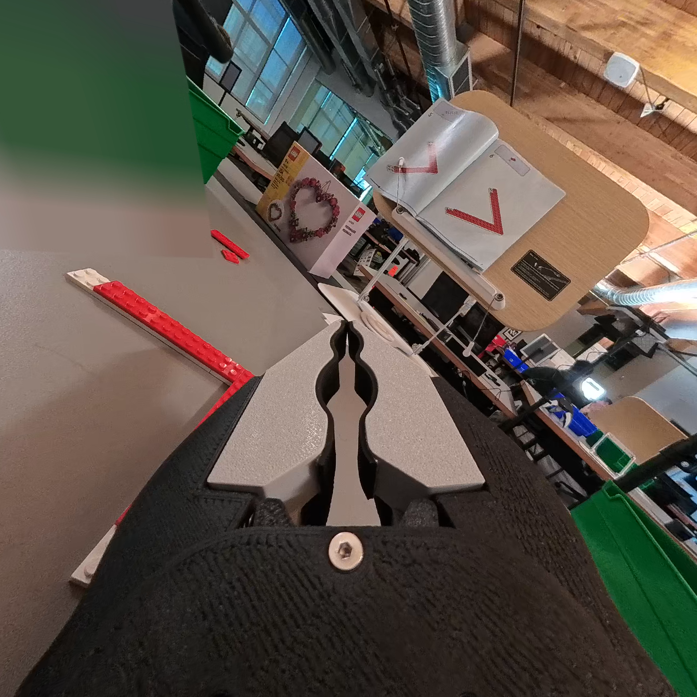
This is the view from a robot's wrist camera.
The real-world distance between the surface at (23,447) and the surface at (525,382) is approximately 230.3 centimeters.
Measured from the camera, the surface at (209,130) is 41.2 centimeters away.
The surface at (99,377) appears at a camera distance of 14.3 centimeters.
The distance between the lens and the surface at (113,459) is 12.3 centimeters.
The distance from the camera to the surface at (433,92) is 399.3 centimeters.
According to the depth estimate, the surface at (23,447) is 10.7 centimeters from the camera.
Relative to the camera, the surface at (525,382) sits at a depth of 198.3 centimeters.
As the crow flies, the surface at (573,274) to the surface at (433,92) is 501.3 centimeters.
